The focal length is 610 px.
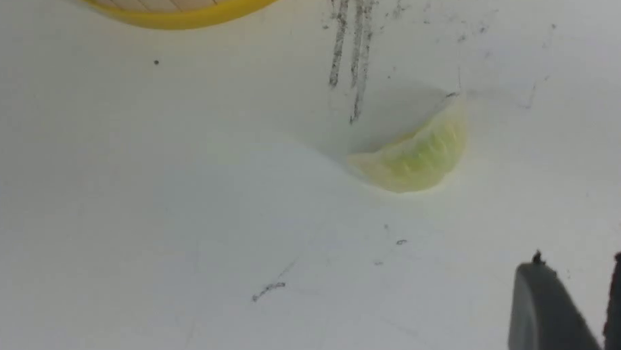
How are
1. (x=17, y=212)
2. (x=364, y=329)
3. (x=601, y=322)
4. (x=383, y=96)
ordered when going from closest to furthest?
1. (x=601, y=322)
2. (x=364, y=329)
3. (x=383, y=96)
4. (x=17, y=212)

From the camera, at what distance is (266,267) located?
0.279 metres

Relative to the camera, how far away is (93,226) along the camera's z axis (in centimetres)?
31.5

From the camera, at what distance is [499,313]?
0.241 m

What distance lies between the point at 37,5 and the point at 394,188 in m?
0.251

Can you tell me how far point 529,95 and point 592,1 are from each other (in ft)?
0.169

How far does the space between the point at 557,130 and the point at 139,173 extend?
0.201 m

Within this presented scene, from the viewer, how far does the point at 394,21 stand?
11.58 inches

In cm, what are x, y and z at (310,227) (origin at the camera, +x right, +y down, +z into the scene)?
(0.0, 2.4, 27.7)

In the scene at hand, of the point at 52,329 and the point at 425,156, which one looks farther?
the point at 52,329

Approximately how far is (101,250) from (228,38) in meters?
0.124

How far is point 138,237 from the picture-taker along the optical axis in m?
0.305

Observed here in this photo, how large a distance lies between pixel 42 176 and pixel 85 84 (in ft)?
0.180

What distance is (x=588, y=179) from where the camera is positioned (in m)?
0.245

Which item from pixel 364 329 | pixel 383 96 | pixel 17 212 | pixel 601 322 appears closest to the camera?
pixel 601 322

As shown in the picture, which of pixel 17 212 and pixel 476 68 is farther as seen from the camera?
pixel 17 212

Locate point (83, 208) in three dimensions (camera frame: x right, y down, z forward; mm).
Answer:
(-115, 17, 320)

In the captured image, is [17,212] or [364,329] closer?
[364,329]

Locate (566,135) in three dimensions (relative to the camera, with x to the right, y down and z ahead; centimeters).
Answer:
(10.7, -1.7, 25.3)

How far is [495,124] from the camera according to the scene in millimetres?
263

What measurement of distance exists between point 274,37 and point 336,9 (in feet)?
0.113

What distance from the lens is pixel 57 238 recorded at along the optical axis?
0.320 meters

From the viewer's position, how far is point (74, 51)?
13.94 inches
